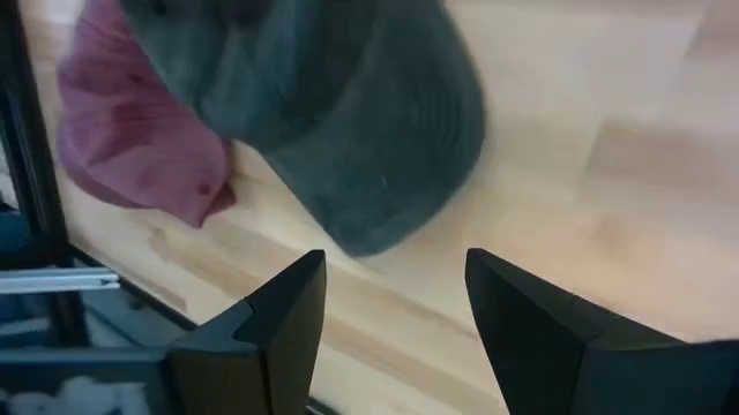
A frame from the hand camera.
Camera distance of the maroon hat @ (128, 128) (centimeters)? Round it. It's roughly 29 cm from the lens.
How long would a straight line from pixel (635, 196) to the maroon hat @ (128, 128) be (centimeters)? Round it. 34 cm
Looking at this photo, what's the depth of pixel (283, 315) (centimeters)? Round it. 7 cm from the camera.
How far is pixel (635, 196) from me, looking through this camera (centimeters)? Round it. Looks like 17 cm.
Is the camera more than 13 cm away from pixel (400, 276)? yep
From this vantage point, how far off is pixel (579, 272) (centimeters)? Round it. Maybe 20 cm.
Of pixel (124, 333) and pixel (702, 334), which is a longer way from the camera? I'd go with pixel (124, 333).
How far apart are pixel (283, 315) and pixel (400, 276) in real space, point to point (centimeters)? Round it. Estimated: 19 cm.
